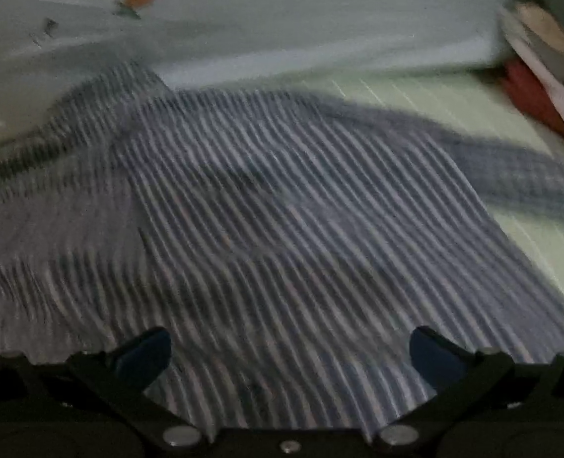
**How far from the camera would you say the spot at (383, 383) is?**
16.7 centimetres

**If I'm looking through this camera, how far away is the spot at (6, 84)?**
38.6 centimetres

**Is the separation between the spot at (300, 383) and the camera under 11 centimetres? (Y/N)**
N

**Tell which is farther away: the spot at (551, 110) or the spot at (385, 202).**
the spot at (551, 110)

